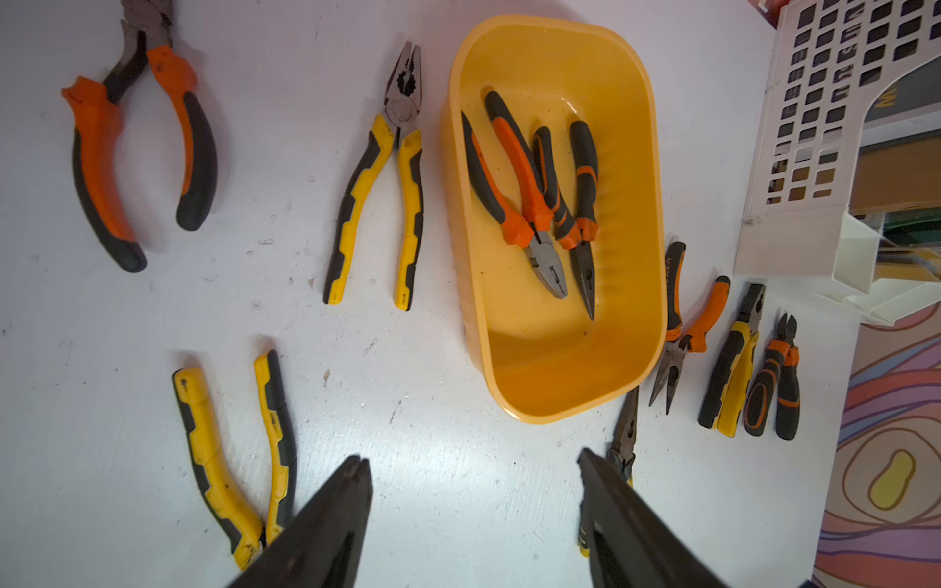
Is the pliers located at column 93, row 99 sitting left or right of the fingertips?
Hmm, left.

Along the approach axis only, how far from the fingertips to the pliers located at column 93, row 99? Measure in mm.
About 126 mm along the axis.

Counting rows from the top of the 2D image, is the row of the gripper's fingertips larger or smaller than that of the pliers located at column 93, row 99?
The row number is larger for the gripper's fingertips.

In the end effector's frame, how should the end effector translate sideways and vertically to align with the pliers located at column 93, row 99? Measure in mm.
Move 191 mm left and 93 mm up.

